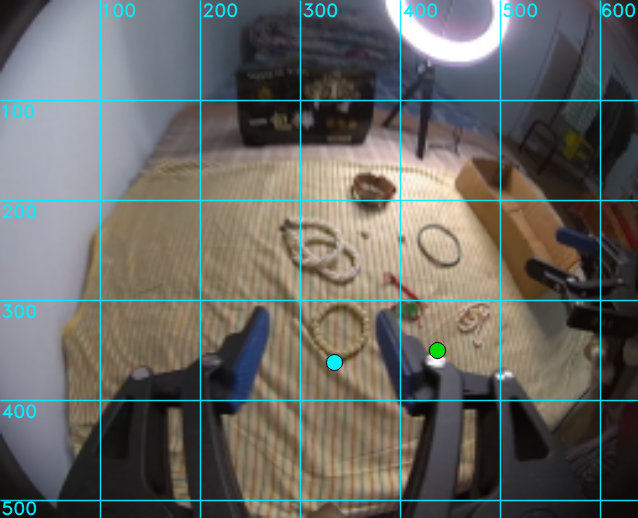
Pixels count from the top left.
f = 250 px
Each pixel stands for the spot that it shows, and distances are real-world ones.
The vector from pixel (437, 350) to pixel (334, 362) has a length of 11.8 cm.
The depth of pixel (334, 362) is 22.3 cm.
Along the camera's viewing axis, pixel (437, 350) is 23.6 cm out.
